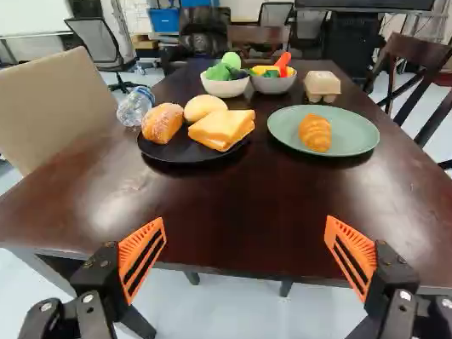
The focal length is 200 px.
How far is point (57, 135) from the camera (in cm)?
66.6
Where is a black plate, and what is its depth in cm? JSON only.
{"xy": [182, 149], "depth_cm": 43.4}
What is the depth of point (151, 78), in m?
3.40
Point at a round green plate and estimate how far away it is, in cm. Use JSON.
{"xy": [354, 135], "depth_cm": 46.8}
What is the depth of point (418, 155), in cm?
41.5
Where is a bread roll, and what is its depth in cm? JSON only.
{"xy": [163, 119], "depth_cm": 43.7}
